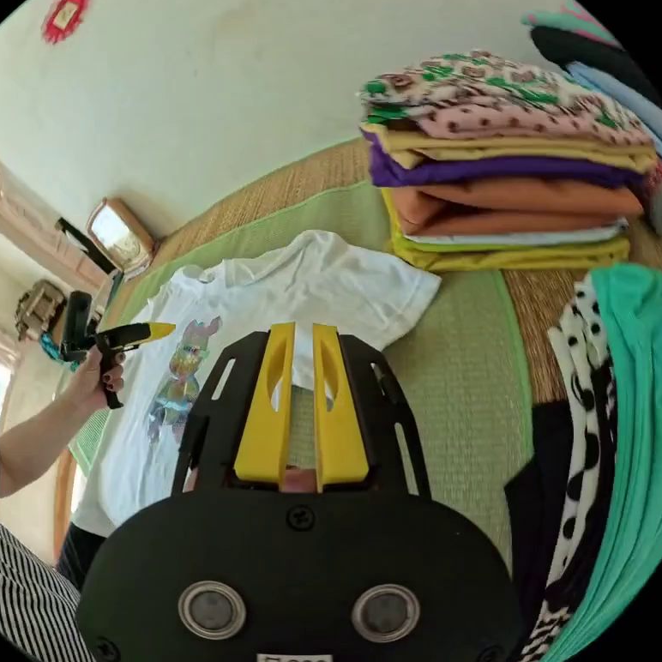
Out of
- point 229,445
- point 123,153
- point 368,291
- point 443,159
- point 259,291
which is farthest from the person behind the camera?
point 123,153

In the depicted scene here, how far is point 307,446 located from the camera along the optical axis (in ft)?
0.76

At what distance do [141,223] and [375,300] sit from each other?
103.7 cm

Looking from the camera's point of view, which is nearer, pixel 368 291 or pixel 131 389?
pixel 368 291

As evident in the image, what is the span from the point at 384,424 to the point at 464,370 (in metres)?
0.17

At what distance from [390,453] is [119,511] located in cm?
55.3

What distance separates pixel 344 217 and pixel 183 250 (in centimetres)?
55.7

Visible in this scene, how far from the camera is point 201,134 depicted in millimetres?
463

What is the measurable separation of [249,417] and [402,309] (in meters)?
0.22

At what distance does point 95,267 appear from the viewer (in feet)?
3.62

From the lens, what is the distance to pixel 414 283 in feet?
0.85

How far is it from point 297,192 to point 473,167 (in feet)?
1.41

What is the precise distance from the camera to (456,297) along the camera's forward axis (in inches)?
9.45

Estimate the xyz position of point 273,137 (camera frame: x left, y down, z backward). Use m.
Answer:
(0.133, -0.506, -0.494)

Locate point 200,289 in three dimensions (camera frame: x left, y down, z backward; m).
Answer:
(0.281, -0.091, -0.463)

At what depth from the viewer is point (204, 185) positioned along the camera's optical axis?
0.62 meters

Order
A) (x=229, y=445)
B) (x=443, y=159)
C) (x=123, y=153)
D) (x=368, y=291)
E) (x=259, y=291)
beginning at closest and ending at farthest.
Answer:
(x=229, y=445) < (x=443, y=159) < (x=368, y=291) < (x=259, y=291) < (x=123, y=153)

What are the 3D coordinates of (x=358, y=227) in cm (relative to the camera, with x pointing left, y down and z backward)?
(-4.5, -15.8, -34.9)

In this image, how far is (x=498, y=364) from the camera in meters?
0.19

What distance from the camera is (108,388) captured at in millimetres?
222

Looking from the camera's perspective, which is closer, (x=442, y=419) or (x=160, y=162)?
(x=442, y=419)

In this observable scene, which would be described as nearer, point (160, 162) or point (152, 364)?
point (152, 364)

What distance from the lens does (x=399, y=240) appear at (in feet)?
0.85
